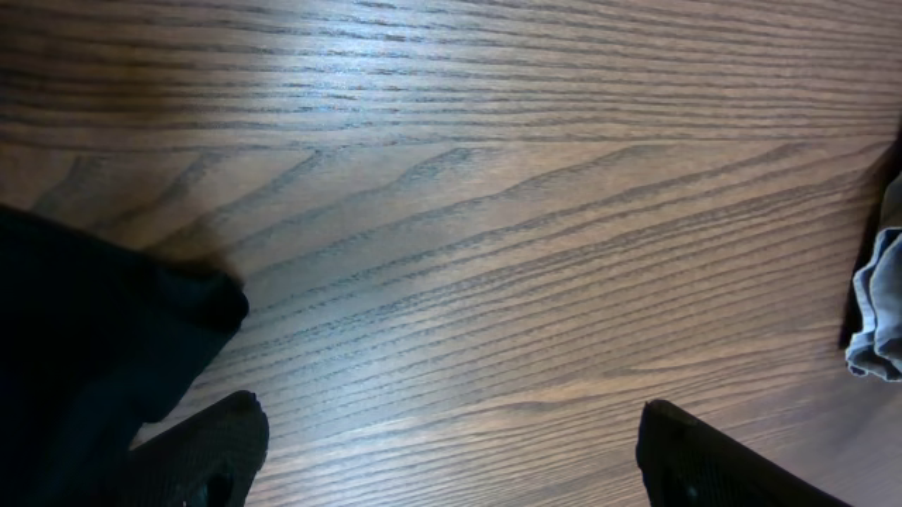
Looking down the gripper's axis, the fingertips are behind the cloth located at [117, 324] by 4.6 centimeters.
With respect to the fingers, the cloth located at [117, 324] is located on the left.
